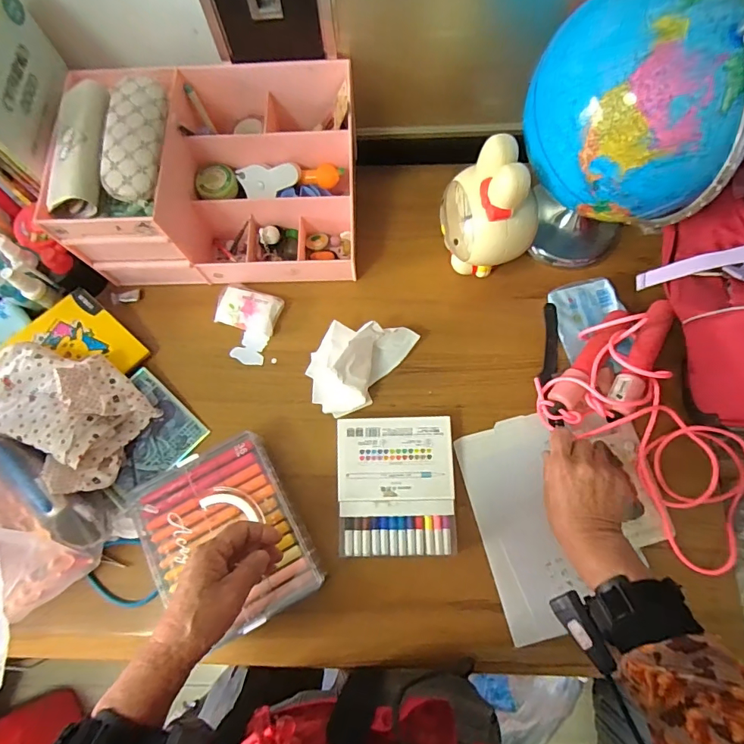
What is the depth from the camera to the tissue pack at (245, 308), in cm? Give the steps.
Opposite edges: (218, 301), (278, 319)
Actual span across the view: about 8.9 cm
Span in the image = sqrt((278 - 218)^2 + (319 - 301)^2) = 63 px
Focal length: about 450 px
Distance = focal length * actual span / span in the image = 450 * 8.9 / 63 = 63.6 cm
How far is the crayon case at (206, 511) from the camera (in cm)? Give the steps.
Opposite edges: (183, 464), (263, 625)
Actual span across the view: about 20.7 cm
Span in the image = sqrt((263 - 183)^2 + (625 - 464)^2) = 180 px
Distance = focal length * actual span / span in the image = 450 * 20.7 / 180 = 51.8 cm
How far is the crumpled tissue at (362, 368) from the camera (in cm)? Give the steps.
Opposite edges: (403, 327), (335, 418)
Actual span across the view: about 14.7 cm
Span in the image = sqrt((403 - 335)^2 + (418 - 327)^2) = 114 px
Distance = focal length * actual span / span in the image = 450 * 14.7 / 114 = 58.0 cm
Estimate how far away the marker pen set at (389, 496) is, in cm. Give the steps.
Opposite edges: (396, 417), (396, 557)
Actual span across the view: about 17.2 cm
Span in the image = 557 - 417 = 140 px
Distance = focal length * actual span / span in the image = 450 * 17.2 / 140 = 55.3 cm
